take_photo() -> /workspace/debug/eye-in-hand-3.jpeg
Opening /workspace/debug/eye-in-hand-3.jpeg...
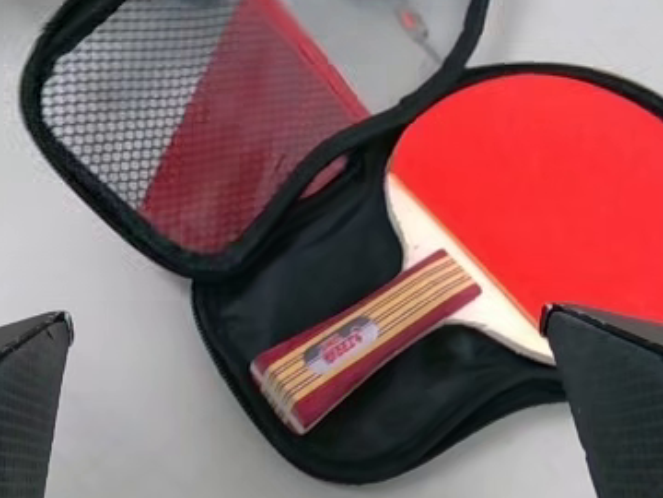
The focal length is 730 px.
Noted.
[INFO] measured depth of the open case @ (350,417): 280 millimetres
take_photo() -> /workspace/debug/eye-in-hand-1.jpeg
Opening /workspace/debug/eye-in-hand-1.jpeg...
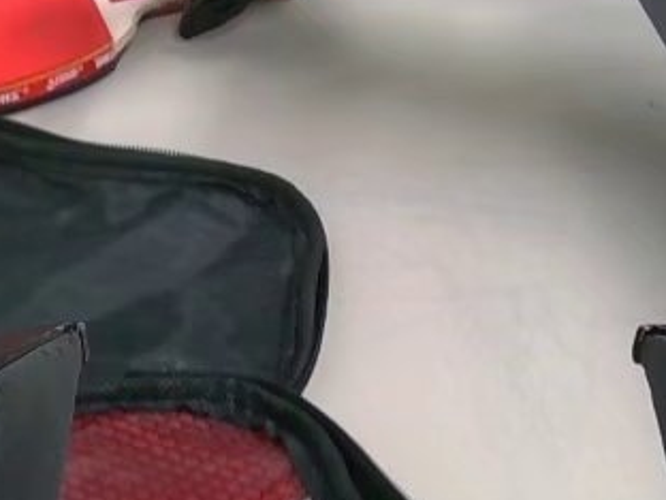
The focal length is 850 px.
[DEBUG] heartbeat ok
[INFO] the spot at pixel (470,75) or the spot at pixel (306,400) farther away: The spot at pixel (470,75)
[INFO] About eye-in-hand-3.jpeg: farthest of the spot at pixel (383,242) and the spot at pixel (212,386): The spot at pixel (383,242)
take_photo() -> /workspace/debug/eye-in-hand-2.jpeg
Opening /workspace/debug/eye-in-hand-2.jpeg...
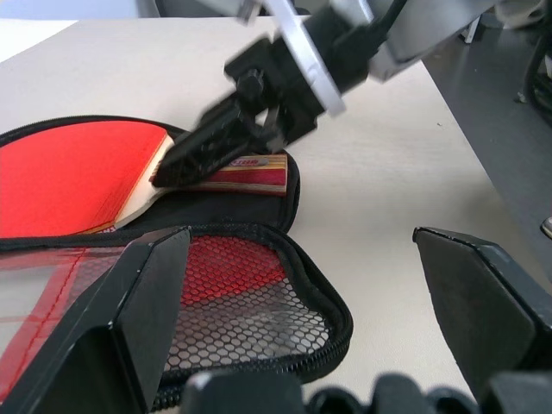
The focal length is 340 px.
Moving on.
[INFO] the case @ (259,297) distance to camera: 173 millimetres
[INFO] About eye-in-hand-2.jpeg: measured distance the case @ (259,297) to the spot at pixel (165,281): 99 millimetres
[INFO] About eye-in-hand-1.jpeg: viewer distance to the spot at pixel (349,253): 272 millimetres
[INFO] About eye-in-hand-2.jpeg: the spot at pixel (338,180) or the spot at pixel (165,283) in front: The spot at pixel (165,283)
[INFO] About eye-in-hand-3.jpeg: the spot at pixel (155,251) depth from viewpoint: 278 millimetres
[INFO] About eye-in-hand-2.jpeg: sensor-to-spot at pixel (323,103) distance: 177 millimetres
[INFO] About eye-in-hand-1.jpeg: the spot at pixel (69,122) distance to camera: 341 millimetres
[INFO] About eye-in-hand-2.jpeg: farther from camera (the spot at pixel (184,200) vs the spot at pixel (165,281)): The spot at pixel (184,200)
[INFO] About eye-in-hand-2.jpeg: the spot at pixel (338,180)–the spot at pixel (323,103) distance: 90 millimetres
